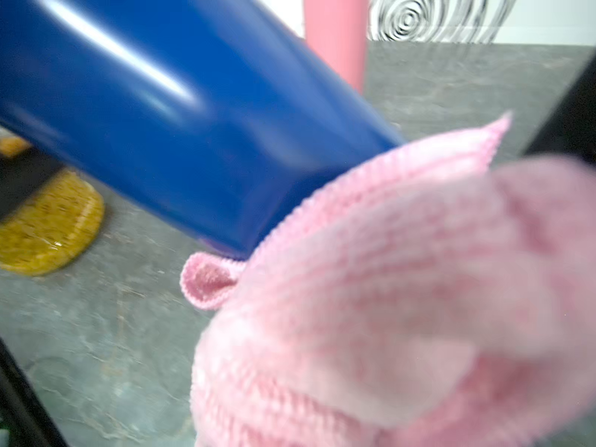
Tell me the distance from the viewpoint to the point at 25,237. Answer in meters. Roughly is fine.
Approx. 0.25 meters
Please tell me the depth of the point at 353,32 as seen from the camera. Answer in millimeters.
Approx. 241 millimeters
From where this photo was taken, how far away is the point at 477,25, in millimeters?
Approx. 478 millimeters
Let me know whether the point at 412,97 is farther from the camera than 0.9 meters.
No
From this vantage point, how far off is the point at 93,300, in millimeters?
Approx. 265 millimeters
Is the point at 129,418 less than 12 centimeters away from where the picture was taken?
No
